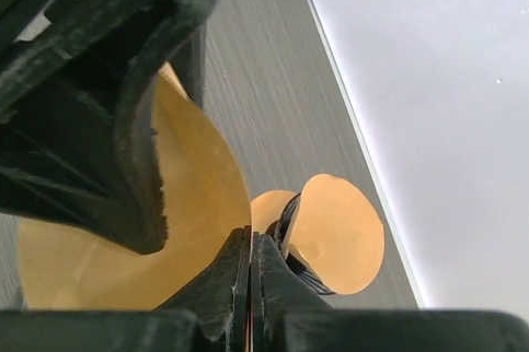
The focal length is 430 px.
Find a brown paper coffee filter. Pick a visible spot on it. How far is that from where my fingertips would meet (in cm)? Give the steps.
Where the fingertips would meet: at (249, 240), depth ≈ 14.9 cm
Brown paper coffee filter: at (337, 238), depth ≈ 41.4 cm
Forward = object depth − fingertip depth = 41.4 − 14.9 = 26.5 cm
Right of the fingertips ≈ 8.0 cm
Down from the fingertips ≈ 3.0 cm
Straight-line distance = √(forward² + right² + down²) = √(26.5² + 8.0² + 3.0²) = 27.8 cm
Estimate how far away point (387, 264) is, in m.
0.71
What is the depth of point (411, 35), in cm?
66.1
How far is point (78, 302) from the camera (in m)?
0.17
